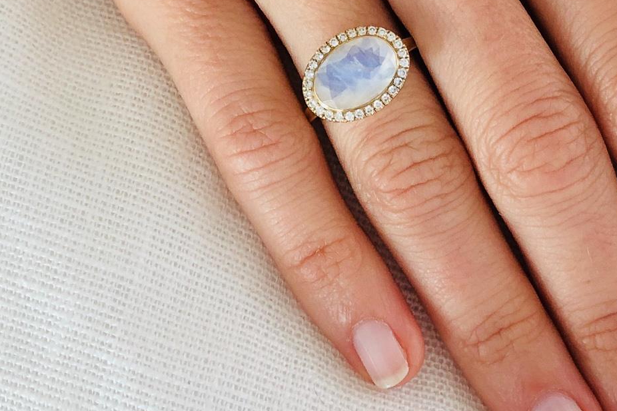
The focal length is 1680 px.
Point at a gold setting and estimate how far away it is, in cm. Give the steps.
Location: (377, 100)
Opposite edges: (308, 108), (410, 38)
Size in pixels = sqrt((410 - 308)^2 + (108 - 38)^2) = 124 px
Actual size: about 1.7 cm
Distance = focal length * actual size / size in pixels = 1680 * 1.7 / 124 = 23.0 cm
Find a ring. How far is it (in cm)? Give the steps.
Location: (356, 72)
Opposite edges: (306, 105), (411, 40)
Size in pixels = sqrt((411 - 306)^2 + (105 - 40)^2) = 123 px
Actual size: about 1.7 cm
Distance = focal length * actual size / size in pixels = 1680 * 1.7 / 123 = 23.2 cm
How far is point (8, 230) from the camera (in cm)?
21.4
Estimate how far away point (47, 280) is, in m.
0.213
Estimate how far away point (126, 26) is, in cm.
24.2
